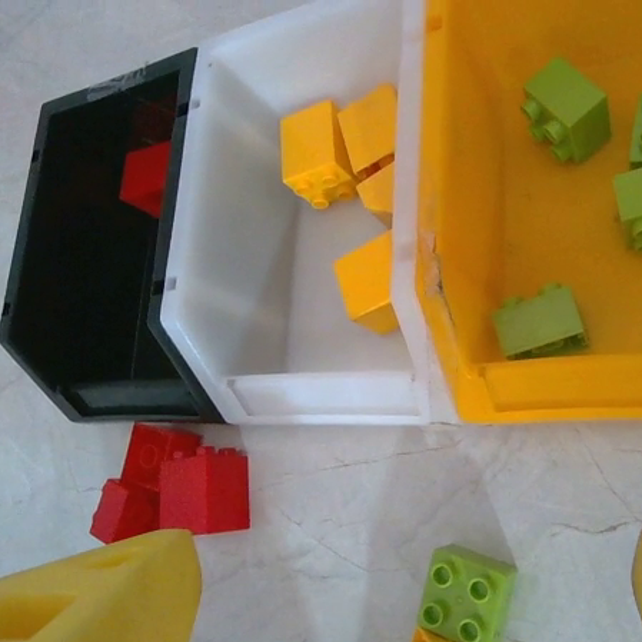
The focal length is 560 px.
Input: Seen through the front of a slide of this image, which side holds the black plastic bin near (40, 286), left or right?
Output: left
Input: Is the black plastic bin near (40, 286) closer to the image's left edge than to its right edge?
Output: yes
